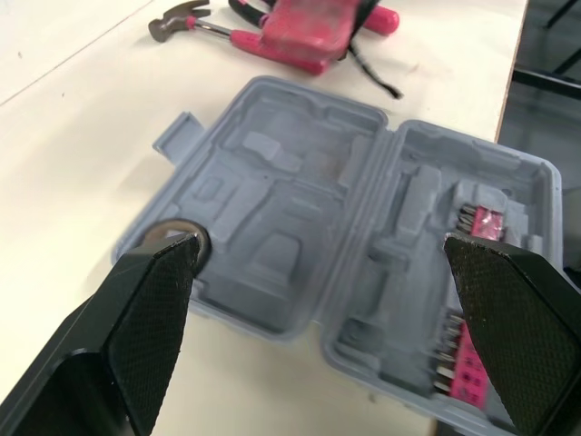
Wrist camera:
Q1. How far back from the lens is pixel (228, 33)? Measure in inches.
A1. 14.0 inches

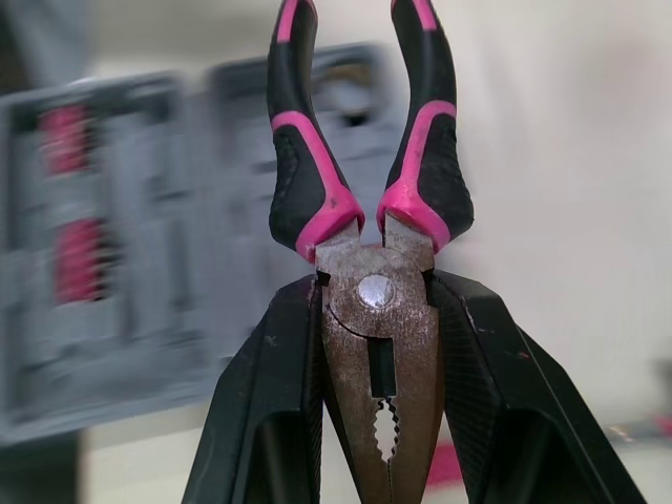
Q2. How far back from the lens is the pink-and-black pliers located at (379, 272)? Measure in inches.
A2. 3.4 inches

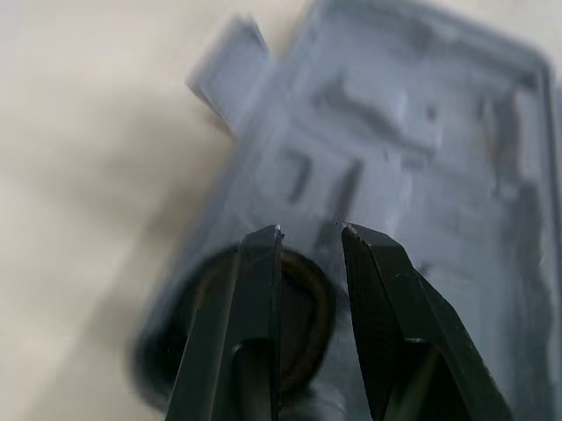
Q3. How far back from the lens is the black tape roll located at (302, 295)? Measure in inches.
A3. 4.0 inches

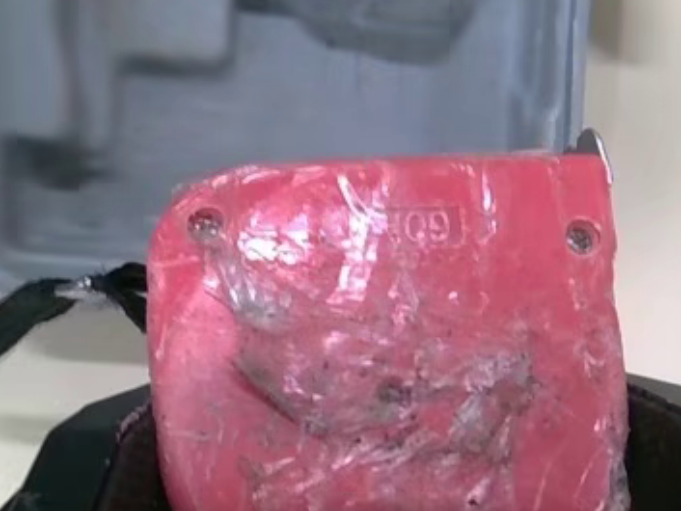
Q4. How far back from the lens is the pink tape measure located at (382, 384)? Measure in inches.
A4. 3.3 inches

